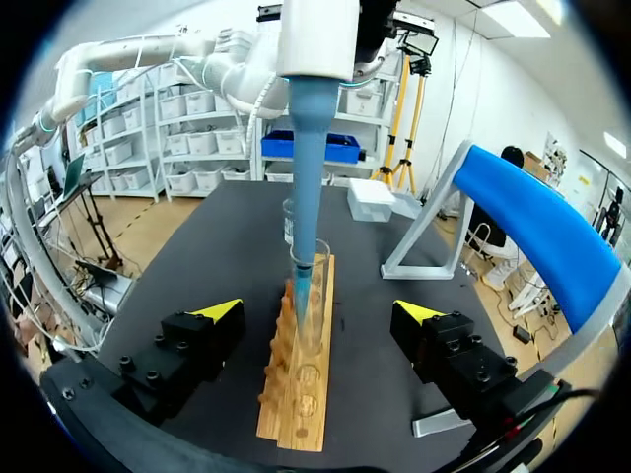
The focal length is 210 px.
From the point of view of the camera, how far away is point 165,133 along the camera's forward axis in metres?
1.858

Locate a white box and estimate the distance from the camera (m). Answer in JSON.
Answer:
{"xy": [373, 196], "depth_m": 0.507}

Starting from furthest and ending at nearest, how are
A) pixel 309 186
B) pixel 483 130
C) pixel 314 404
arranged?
pixel 483 130 > pixel 314 404 > pixel 309 186

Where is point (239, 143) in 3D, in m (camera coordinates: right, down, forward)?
(-0.730, -0.786, 1.667)

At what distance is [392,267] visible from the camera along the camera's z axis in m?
0.359

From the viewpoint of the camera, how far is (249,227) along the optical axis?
467 millimetres

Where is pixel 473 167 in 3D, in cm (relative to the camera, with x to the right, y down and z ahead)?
(20.3, -8.4, 21.0)

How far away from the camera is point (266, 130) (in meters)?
1.913

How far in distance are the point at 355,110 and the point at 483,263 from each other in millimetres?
1896

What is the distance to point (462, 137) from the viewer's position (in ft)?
6.430

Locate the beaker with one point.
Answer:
(289, 222)

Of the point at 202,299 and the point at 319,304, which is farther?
the point at 202,299

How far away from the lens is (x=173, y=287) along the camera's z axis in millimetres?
295

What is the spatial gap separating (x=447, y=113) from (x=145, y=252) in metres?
3.416

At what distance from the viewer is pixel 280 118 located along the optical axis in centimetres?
201.3

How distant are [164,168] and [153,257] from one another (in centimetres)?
112.8

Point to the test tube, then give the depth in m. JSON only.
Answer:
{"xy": [314, 304], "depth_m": 0.126}

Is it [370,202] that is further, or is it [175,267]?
[370,202]

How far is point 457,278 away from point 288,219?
0.382 meters

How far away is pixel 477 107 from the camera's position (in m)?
1.696

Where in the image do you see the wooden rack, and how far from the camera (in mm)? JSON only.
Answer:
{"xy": [295, 394], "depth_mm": 134}
